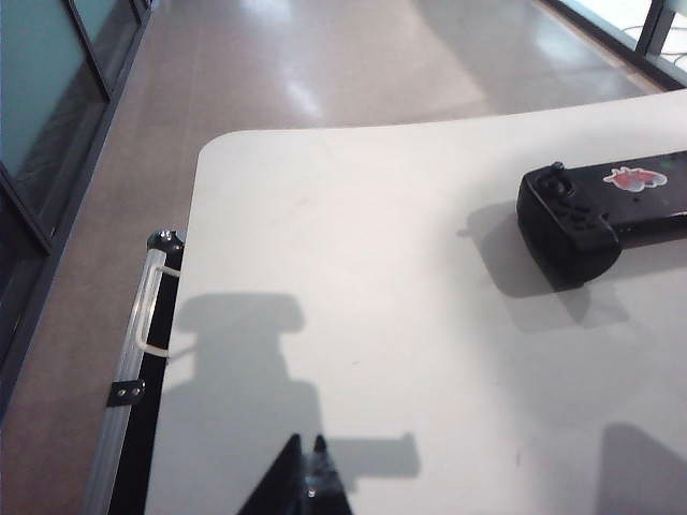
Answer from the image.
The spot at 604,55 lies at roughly 227 cm from the camera.
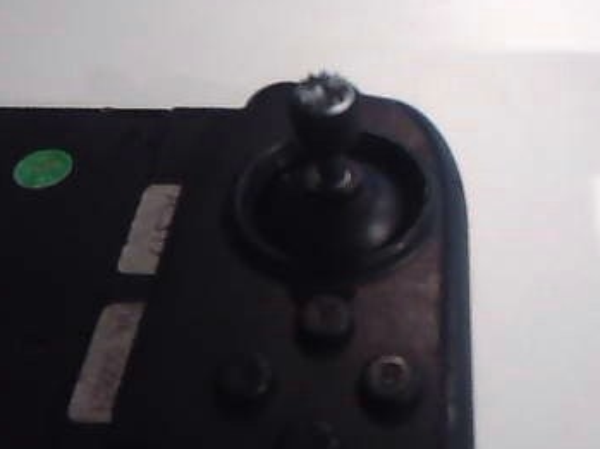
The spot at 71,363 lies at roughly 12 cm from the camera.
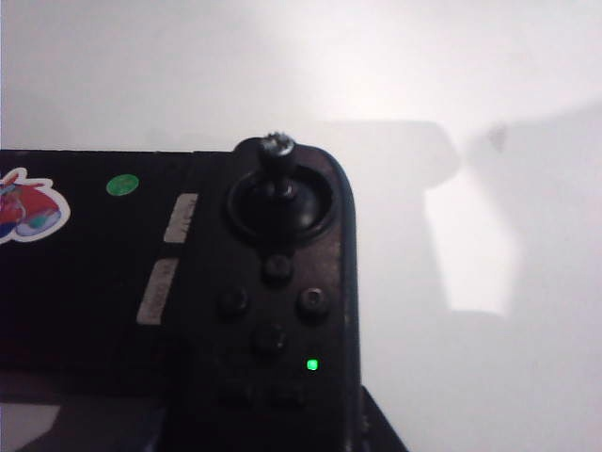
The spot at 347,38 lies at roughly 22 cm from the camera.
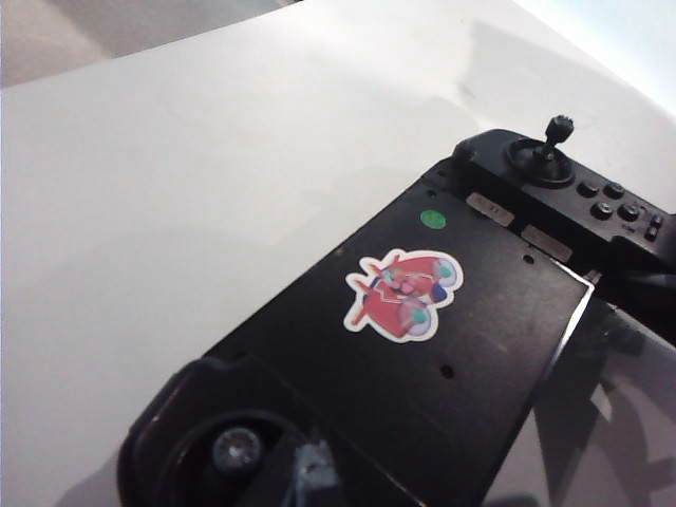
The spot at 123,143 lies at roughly 20 cm from the camera.
